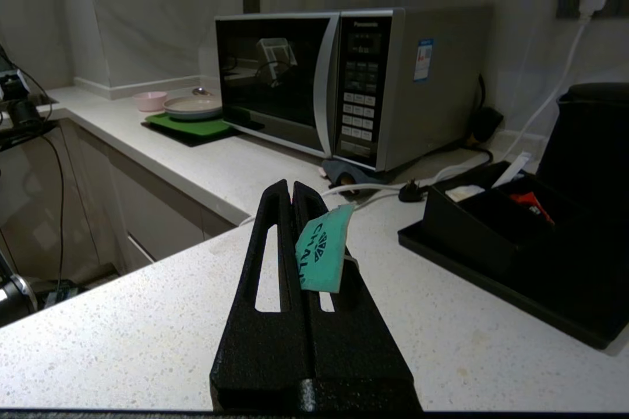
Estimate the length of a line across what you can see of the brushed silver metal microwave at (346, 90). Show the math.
True size ~ 56.5 cm
Edge pixels: (222, 96), (477, 85)
Size in pixels = sqrt((477 - 222)**2 + (96 - 85)**2) = 255 px
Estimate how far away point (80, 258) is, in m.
1.660
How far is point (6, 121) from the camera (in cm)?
120.2
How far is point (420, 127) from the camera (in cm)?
70.9
